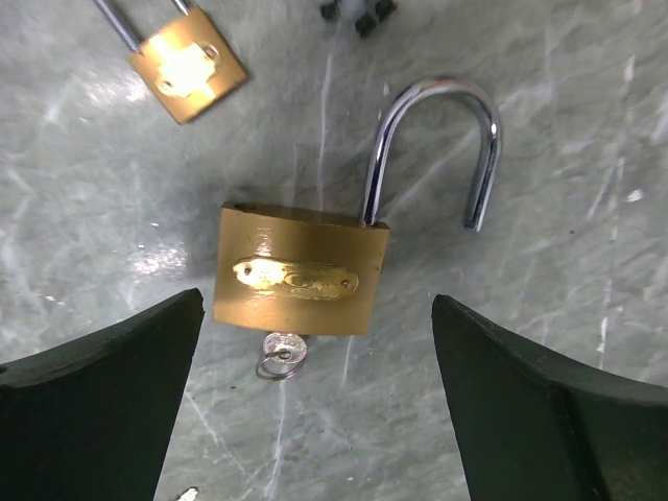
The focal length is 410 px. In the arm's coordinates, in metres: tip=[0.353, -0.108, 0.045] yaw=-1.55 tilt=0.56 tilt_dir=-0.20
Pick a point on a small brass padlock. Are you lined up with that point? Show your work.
Small brass padlock: at (300, 270)
Going straight down, the gripper lands at: (313, 284)
Error right in the image ≈ -0.006 m
Error up in the image ≈ 0.007 m
Image right, in the arm's axes = (cos(yaw), sin(yaw)) = (cos(-1.55), sin(-1.55)) = (0.021, -1.000)
Image up, in the arm's axes = (-sin(yaw), cos(yaw)) = (1.000, 0.021)
Move = error right × image right + error up × image up = -0.006 × (0.021, -1.000) + 0.007 × (1.000, 0.021) = (0.007, 0.006) m
New position = tip + move = (0.353, -0.108) + (0.007, 0.006) = (0.360, -0.102) m
Distance to move = √(0.007² + 0.006²) = 0.009 m
Lined up (within 0.02 m)? 0.009 < 0.02, so yes
